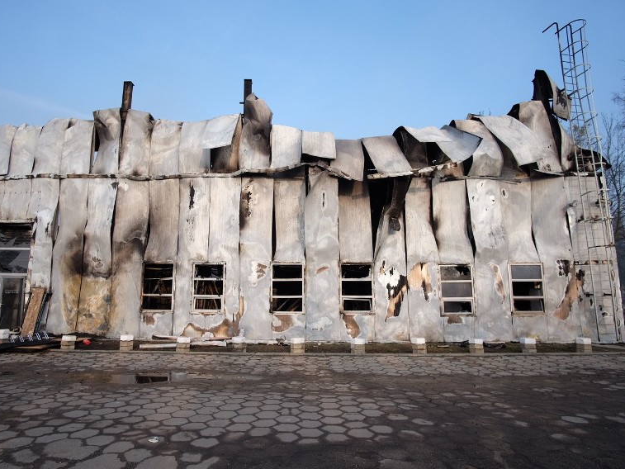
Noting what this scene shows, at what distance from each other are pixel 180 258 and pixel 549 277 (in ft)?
37.5

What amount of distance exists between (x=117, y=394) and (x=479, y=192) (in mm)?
11397

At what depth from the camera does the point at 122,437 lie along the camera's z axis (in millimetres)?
4143

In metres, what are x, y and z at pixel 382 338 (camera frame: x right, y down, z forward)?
(2.09, 3.12, 11.89)

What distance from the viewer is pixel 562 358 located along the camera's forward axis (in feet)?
31.3

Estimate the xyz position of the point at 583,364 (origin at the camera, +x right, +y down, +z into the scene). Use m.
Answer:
(5.93, 2.85, 8.86)

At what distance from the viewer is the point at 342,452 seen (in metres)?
3.86

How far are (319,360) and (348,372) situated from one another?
4.90 feet

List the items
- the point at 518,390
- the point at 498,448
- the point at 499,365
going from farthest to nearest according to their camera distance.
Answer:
the point at 499,365 → the point at 518,390 → the point at 498,448

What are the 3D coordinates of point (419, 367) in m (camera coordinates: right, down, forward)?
(2.29, 2.83, 8.54)

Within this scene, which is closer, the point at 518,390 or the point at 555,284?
the point at 518,390

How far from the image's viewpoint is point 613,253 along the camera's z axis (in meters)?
12.3

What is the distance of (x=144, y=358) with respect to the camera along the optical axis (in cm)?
913

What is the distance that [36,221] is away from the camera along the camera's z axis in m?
12.8

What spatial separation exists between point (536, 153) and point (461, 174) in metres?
2.33

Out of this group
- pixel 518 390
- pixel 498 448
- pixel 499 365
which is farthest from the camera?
pixel 499 365

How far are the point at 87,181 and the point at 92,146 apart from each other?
53.3 inches

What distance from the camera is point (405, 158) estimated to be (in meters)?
12.8

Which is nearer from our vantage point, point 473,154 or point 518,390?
point 518,390

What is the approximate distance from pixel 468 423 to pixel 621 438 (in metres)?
1.55

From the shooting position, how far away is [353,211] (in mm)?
12797

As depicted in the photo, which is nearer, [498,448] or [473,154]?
[498,448]

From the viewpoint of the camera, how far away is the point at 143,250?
12418mm
